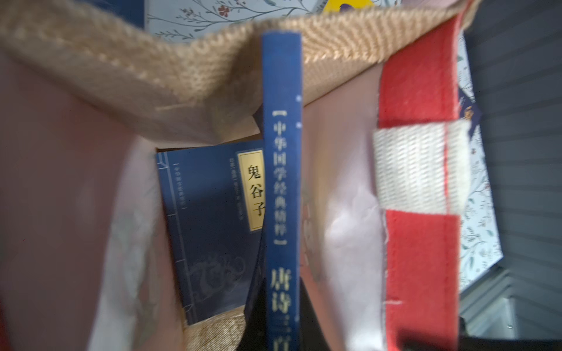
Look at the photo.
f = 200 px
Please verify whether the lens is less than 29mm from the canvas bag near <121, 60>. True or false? false
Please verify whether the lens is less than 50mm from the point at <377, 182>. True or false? false
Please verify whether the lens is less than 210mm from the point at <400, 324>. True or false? true
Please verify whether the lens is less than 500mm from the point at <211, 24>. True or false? true
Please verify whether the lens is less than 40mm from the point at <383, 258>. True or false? false
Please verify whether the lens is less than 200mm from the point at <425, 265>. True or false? true
